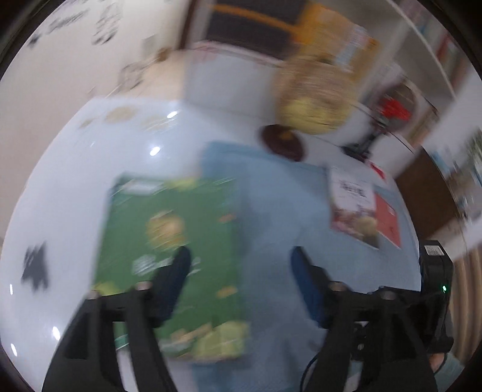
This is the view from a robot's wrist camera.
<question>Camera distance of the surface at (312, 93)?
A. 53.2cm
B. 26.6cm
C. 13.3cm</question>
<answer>B</answer>
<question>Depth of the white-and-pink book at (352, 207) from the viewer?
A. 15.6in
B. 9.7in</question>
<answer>A</answer>
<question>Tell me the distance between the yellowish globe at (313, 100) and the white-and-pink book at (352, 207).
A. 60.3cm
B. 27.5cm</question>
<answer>B</answer>
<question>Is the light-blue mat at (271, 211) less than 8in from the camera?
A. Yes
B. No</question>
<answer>B</answer>
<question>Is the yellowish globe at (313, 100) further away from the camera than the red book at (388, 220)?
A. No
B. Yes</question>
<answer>A</answer>
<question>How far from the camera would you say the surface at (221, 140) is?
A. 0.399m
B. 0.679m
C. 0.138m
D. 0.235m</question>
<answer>A</answer>
